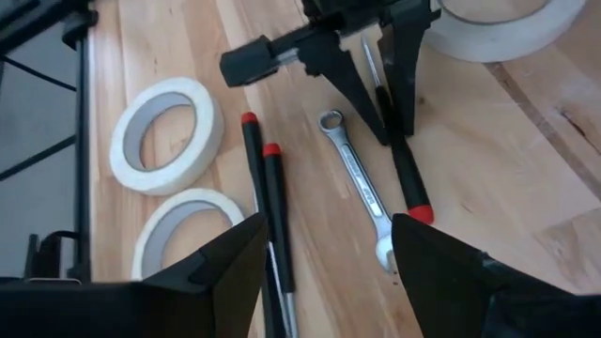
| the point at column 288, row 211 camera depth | 0.227 m |
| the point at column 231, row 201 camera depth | 0.225 m |
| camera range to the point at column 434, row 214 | 0.195 m |
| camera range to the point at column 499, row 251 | 0.177 m |
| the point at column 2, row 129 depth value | 2.005 m |
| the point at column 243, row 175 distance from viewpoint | 0.251 m |
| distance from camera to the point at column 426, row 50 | 0.239 m |
